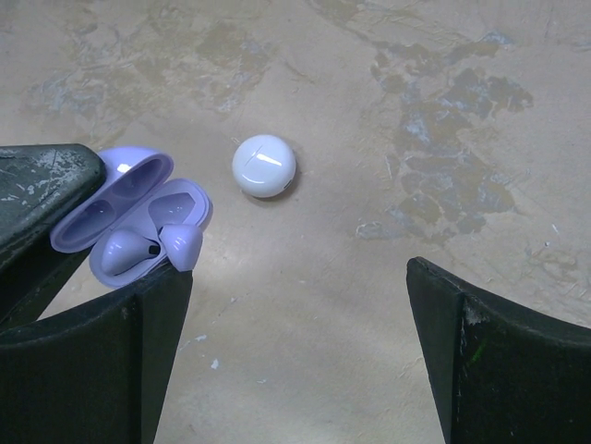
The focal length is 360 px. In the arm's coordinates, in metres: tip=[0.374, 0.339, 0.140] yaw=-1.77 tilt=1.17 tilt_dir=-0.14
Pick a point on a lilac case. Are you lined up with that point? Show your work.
Lilac case: pixel (134, 199)
Where the gripper would land if lowered straight down: (325, 292)
Error right in the picture ≈ -0.053 m
Error up in the picture ≈ 0.020 m
Picture right, in the arm's axes = (cos(yaw), sin(yaw)) = (cos(-1.77), sin(-1.77)) = (-0.198, -0.980)
Picture up, in the arm's axes = (-sin(yaw), cos(yaw)) = (0.980, -0.198)
Move = error right * picture right + error up * picture up = -0.053 * (-0.198, -0.980) + 0.020 * (0.980, -0.198) = (0.030, 0.048) m
Goal = tip + move = (0.374, 0.339) + (0.030, 0.048) = (0.404, 0.387) m
Length of the move = sqrt(0.030^2 + 0.048^2) = 0.057 m
Lined up (within 0.02 m)? 0.057 >= 0.02, so no
